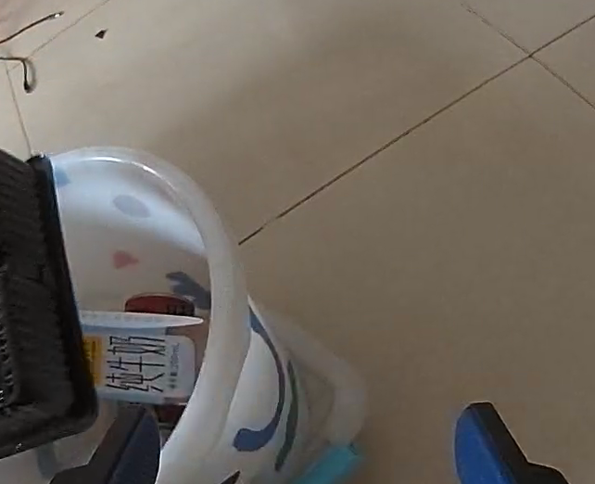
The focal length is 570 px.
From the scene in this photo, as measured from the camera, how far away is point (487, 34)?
0.664 m

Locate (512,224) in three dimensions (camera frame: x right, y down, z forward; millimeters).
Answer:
(213, -18, 538)

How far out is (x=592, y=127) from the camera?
567 mm

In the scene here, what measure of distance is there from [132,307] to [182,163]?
1.107ft

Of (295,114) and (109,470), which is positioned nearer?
(109,470)

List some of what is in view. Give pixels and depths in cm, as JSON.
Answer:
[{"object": "blue carton", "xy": [139, 359], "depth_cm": 25.4}]

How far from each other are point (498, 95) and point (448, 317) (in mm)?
276

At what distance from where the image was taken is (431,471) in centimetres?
45.3

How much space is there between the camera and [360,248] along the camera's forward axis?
0.567 m

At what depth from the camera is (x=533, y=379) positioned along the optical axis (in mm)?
467

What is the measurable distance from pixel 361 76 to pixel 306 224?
8.36 inches

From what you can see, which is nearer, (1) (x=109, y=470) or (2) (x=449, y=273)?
(1) (x=109, y=470)

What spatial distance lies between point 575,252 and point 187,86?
524 millimetres

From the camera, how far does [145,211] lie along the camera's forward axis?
0.961 feet

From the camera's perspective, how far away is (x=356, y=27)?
0.721m

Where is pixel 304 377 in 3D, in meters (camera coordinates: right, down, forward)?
(0.005, 0.090, 0.373)

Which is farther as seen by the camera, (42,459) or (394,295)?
(394,295)

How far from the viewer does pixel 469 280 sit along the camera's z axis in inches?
20.65
